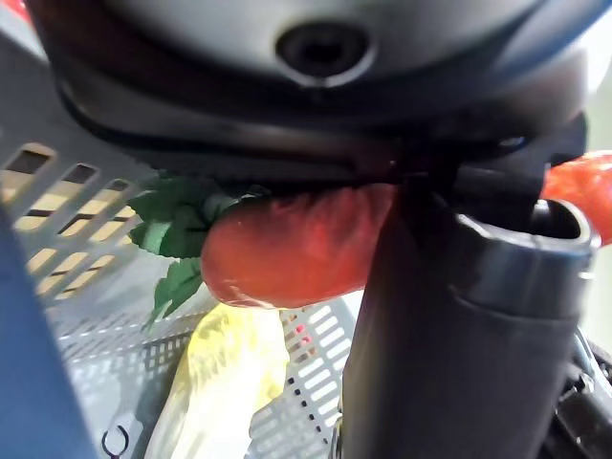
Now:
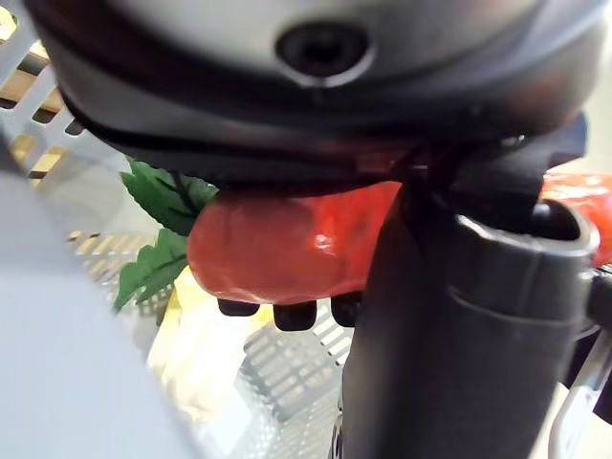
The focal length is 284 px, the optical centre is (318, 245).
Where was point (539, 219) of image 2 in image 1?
on the gripper
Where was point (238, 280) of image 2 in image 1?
moved
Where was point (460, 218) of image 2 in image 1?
on the gripper
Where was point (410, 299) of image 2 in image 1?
on the gripper
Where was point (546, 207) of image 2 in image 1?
on the gripper
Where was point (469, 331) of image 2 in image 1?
on the gripper
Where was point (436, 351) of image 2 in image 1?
on the gripper
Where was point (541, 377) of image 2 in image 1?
on the gripper
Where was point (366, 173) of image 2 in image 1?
on the gripper
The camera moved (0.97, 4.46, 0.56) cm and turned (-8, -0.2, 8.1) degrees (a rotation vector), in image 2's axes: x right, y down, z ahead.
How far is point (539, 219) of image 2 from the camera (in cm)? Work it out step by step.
In image 1: it moves with the camera, so can't triangulate
Depth ≈ 5.0 cm
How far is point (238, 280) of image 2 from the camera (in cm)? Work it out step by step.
In image 1: it moved, so can't triangulate
Depth ≈ 8.5 cm
